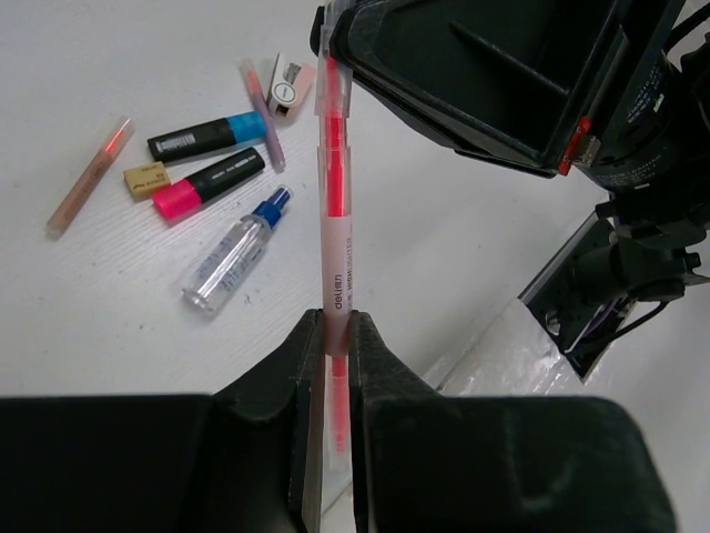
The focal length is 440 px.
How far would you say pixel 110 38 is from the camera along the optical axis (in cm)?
39.3

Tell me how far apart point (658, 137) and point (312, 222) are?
0.293 m

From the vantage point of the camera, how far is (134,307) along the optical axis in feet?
1.143

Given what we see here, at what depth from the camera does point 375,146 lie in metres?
0.475

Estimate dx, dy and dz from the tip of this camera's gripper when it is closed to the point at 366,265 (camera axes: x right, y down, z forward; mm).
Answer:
(14, -23, 285)

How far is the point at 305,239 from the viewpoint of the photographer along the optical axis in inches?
16.43

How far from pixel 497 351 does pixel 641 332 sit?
235 mm

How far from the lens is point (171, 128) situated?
0.395m

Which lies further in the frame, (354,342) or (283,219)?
(283,219)

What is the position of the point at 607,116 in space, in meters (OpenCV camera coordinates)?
(0.084, -0.053, 0.145)

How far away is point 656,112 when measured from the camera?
180 mm

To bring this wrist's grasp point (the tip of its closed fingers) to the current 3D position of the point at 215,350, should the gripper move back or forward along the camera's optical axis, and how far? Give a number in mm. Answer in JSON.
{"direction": "forward", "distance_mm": 214}

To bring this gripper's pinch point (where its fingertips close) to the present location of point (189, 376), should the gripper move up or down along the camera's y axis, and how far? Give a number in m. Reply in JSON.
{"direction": "down", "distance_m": 0.068}

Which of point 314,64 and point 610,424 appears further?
point 314,64

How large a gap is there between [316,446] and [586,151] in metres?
0.126

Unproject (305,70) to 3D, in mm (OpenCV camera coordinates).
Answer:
(-53, -205, 437)

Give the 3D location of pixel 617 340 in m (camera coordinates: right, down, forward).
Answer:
(0.324, 0.084, 0.537)

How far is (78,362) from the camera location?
0.325 meters

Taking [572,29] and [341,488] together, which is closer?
[572,29]

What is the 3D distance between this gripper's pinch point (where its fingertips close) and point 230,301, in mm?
250

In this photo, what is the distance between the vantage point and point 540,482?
0.098 ft

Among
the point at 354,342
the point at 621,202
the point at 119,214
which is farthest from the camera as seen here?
the point at 119,214

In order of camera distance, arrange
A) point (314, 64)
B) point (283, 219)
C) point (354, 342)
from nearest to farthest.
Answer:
point (354, 342) → point (283, 219) → point (314, 64)

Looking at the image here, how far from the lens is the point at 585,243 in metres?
0.548

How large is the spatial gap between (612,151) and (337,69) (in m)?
0.142

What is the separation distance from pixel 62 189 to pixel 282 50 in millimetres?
258

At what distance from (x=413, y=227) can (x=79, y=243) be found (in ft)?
1.014
